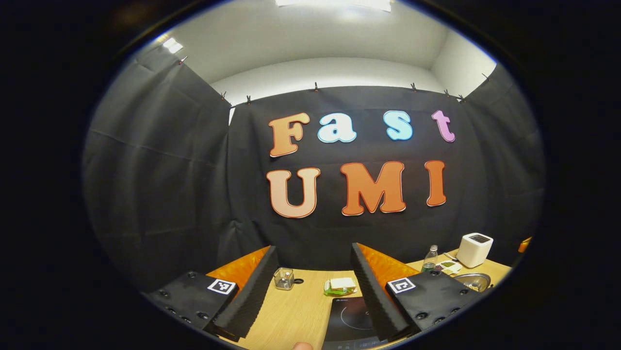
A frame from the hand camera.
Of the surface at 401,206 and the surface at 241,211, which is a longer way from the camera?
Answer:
The surface at 241,211.
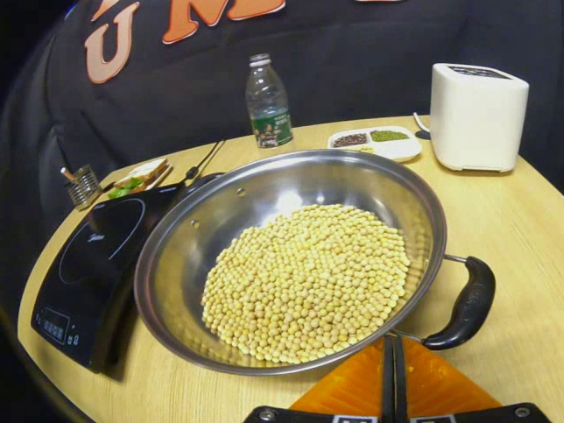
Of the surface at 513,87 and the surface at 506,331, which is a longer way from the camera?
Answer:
The surface at 513,87.
